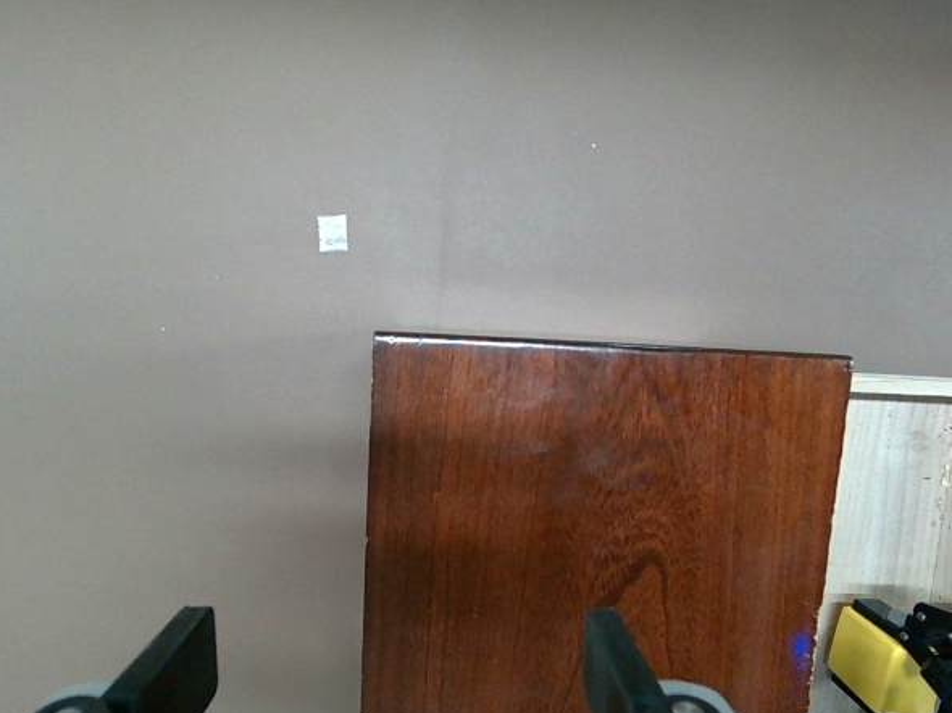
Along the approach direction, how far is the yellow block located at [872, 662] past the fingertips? Approximately 9.1 inches.
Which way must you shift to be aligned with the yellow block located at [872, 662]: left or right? right
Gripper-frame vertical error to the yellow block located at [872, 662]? 5.3 inches down.
